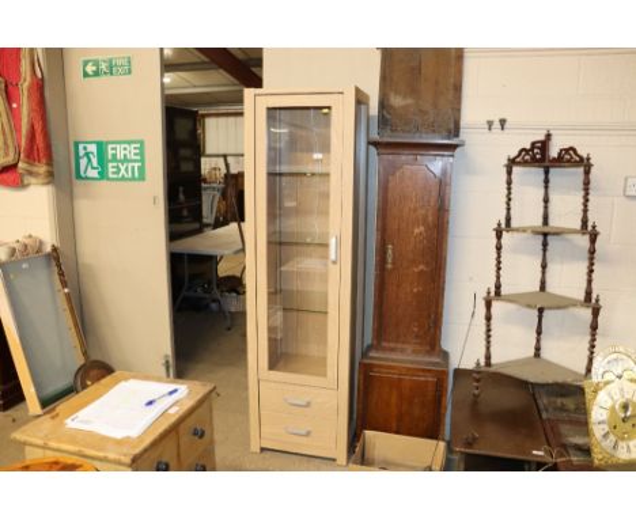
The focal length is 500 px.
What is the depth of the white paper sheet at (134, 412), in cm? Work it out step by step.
Edges: (65, 424), (188, 390)
True span parallel to the image plane ~ 40.1 cm
Span in the image = sqrt((188 - 65)**2 + (424 - 390)**2) = 128 px
Distance = focal length * true span / span in the image = 500 * 40.1 / 128 = 156.6 cm
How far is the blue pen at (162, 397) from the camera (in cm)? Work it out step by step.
Edges: (144, 405), (179, 389)
True span parallel to the image plane ~ 12.6 cm
Span in the image = sqrt((179 - 144)**2 + (405 - 389)**2) = 38 px
Distance = focal length * true span / span in the image = 500 * 12.6 / 38 = 165.8 cm
